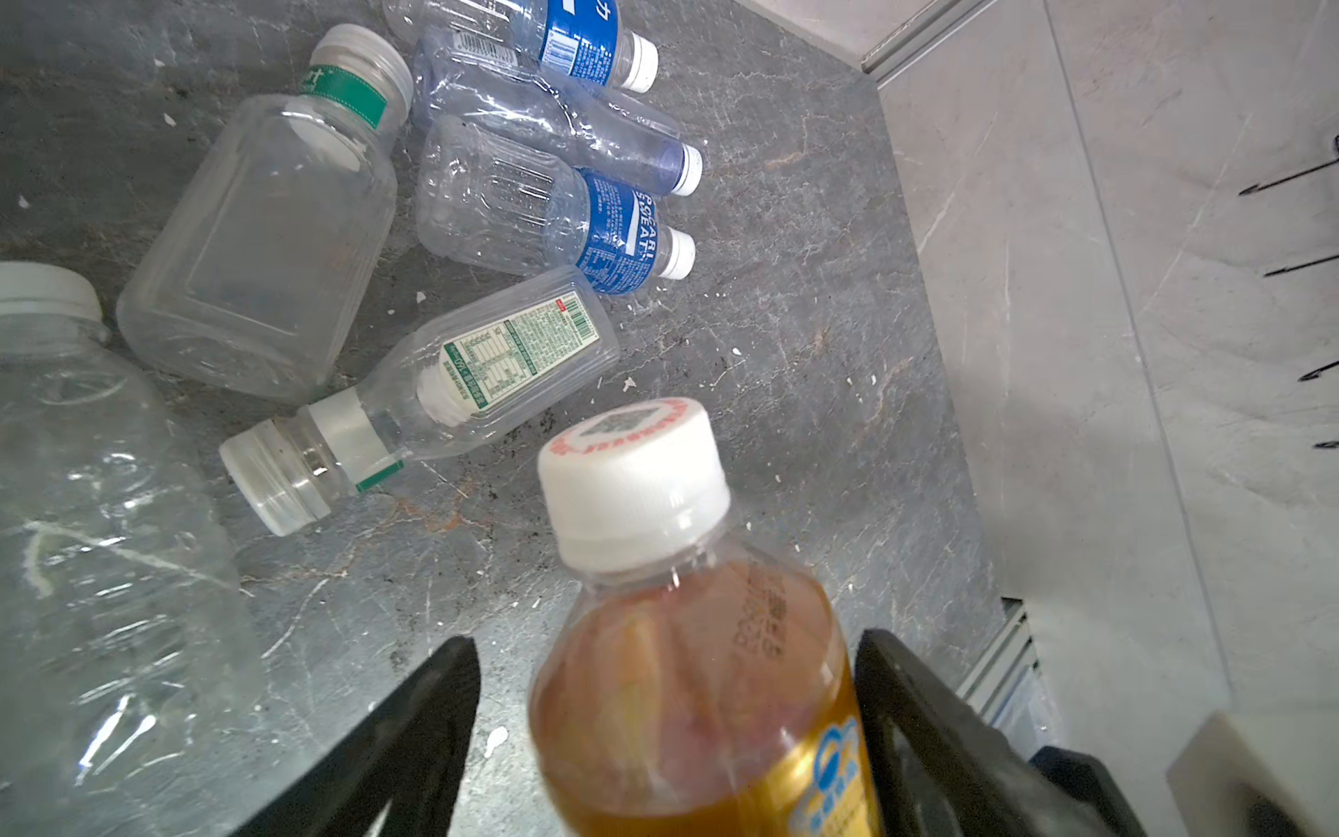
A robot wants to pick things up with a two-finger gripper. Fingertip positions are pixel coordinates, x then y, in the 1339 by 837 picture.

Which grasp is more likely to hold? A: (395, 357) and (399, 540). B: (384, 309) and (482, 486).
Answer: B

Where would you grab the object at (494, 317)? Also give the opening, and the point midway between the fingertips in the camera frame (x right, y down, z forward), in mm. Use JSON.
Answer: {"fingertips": [[404, 315], [492, 467]], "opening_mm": 78, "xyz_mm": [-105, -2, 223]}

